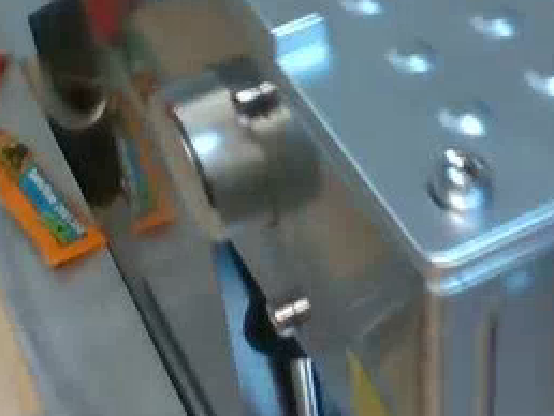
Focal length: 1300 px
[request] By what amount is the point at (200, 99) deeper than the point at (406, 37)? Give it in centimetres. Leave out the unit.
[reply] 4.4
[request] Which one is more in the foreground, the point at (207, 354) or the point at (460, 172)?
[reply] point at (460, 172)
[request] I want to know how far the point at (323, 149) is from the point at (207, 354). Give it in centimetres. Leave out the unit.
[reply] 26.4
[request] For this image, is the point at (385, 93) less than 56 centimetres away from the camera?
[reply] Yes.
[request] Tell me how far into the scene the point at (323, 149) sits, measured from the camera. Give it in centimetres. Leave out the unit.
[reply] 23.1
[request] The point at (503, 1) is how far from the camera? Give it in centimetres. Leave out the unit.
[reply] 23.8
